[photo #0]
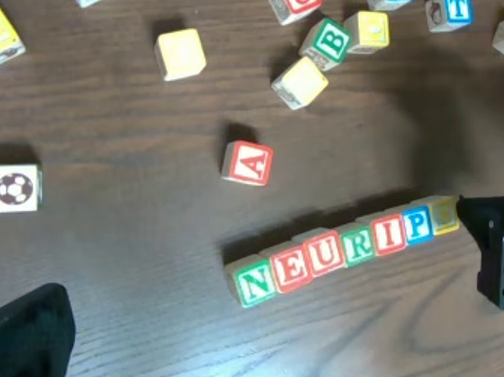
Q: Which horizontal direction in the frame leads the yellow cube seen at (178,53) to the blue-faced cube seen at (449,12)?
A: right
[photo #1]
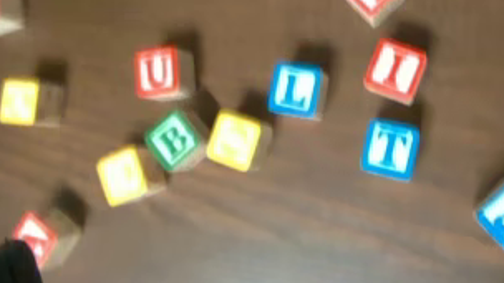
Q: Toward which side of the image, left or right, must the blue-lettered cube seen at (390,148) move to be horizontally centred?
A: left
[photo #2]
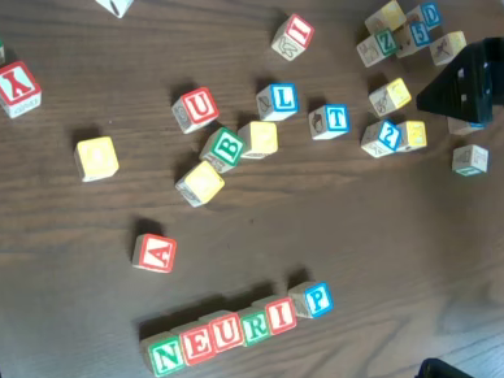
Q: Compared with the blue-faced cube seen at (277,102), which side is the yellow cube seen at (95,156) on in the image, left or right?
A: left
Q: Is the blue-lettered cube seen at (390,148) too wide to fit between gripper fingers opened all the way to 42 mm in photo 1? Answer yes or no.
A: no
